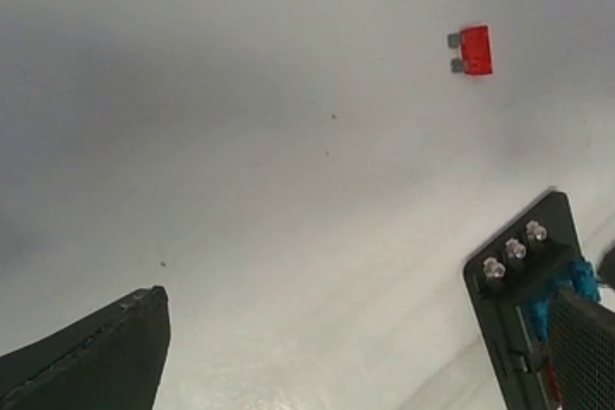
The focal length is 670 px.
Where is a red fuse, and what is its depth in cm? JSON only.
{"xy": [471, 40], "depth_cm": 25.5}
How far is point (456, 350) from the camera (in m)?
0.26
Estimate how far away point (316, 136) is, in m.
0.21
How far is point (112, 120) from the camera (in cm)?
17.4
